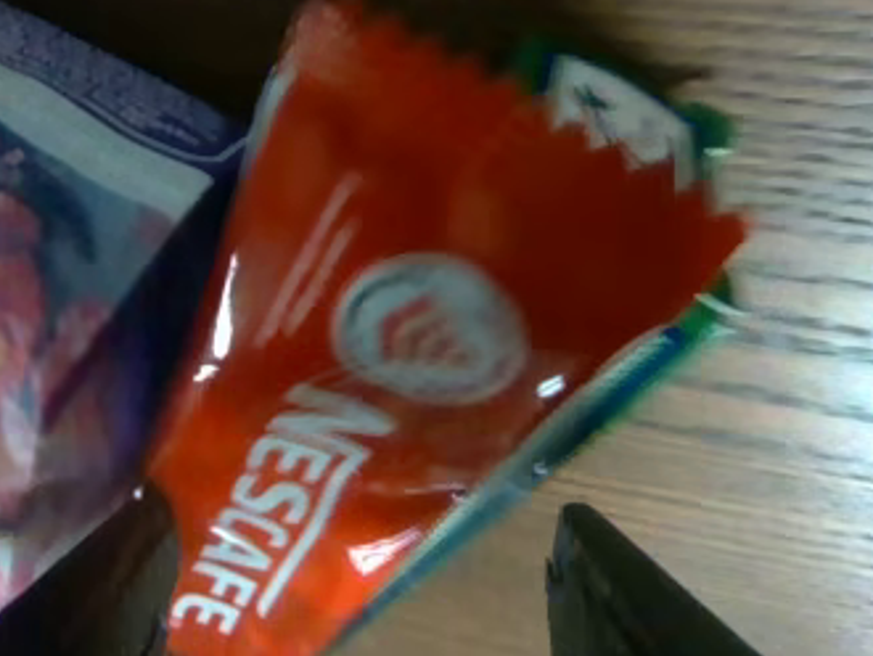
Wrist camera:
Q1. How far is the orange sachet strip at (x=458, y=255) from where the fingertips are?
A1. roughly 3.7 centimeters

